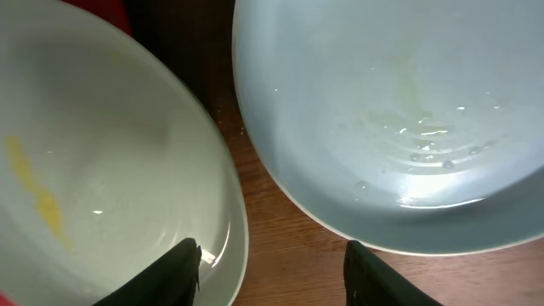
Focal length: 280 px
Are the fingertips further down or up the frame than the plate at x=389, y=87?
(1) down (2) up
1
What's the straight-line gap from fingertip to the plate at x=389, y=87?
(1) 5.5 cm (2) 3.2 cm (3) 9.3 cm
3
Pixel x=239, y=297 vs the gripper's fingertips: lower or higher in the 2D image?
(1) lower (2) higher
1
